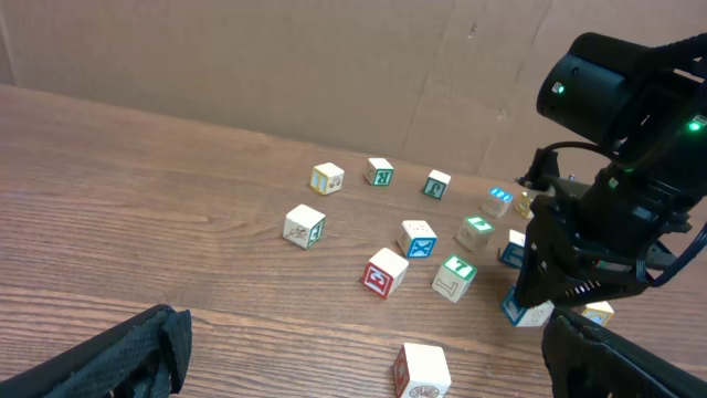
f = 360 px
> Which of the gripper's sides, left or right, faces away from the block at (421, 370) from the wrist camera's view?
left
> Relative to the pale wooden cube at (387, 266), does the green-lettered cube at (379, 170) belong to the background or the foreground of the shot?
the background
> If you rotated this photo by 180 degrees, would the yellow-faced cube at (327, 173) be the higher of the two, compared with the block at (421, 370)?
no
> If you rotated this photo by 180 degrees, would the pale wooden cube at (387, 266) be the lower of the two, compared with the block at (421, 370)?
yes
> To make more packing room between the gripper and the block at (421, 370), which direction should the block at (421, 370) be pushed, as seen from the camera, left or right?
right
